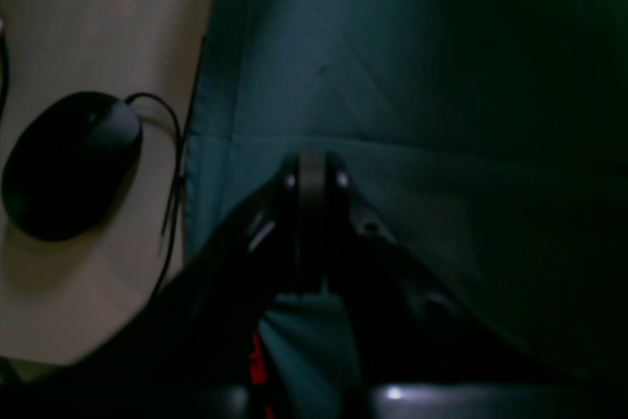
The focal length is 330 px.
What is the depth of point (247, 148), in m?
0.23
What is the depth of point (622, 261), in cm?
22.4
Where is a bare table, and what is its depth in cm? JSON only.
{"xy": [161, 58], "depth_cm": 24.1}
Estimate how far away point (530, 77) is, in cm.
24.2
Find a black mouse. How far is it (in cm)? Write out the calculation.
Pixel: (71, 164)
Edge pixels: (30, 234), (107, 94)
Size in the image = √((107 - 30)² + (234 - 94)²) = 160 px
True size ≈ 10.4 cm
Distance = focal length × true size / size in the image = 330 × 10.4 / 160 = 21.4 cm
